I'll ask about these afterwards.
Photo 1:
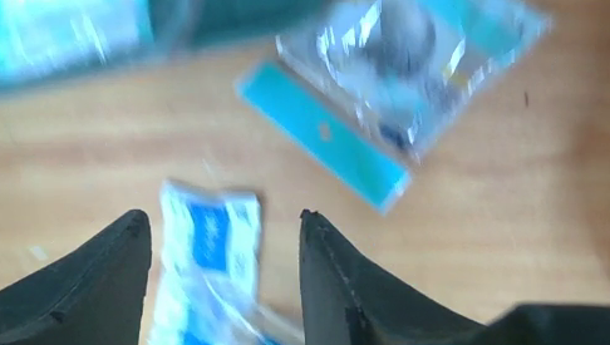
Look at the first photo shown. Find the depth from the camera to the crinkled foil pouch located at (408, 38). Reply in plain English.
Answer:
Seen from the camera, the crinkled foil pouch located at (408, 38) lies at a depth of 21 centimeters.
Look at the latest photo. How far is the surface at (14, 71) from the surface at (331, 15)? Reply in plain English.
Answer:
The surface at (14, 71) and the surface at (331, 15) are 15 centimeters apart.
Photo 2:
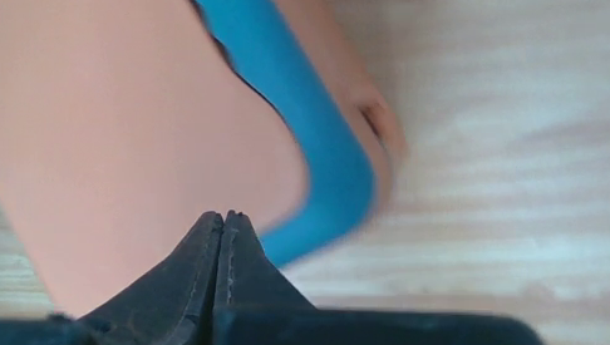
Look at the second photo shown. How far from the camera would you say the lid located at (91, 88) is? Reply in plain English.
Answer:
The estimated depth of the lid located at (91, 88) from the camera is 20 centimeters.
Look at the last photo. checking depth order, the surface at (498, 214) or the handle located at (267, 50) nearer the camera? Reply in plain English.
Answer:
Of the surface at (498, 214) and the handle located at (267, 50), nearest the camera position is the handle located at (267, 50).
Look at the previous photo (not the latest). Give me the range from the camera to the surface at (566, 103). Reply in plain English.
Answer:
The estimated depth of the surface at (566, 103) from the camera is 22 centimeters.
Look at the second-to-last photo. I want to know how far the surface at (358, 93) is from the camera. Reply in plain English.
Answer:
Seen from the camera, the surface at (358, 93) lies at a depth of 22 centimeters.
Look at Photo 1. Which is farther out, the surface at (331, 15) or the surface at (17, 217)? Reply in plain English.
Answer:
Depth comparison of the surface at (331, 15) and the surface at (17, 217): the farther is the surface at (17, 217).
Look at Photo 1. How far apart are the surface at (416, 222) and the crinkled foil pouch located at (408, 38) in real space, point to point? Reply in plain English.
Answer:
The vector from the surface at (416, 222) to the crinkled foil pouch located at (408, 38) has a length of 8 centimeters.
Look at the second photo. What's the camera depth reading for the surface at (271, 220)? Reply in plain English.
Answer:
The camera sees the surface at (271, 220) at a depth of 19 centimeters.
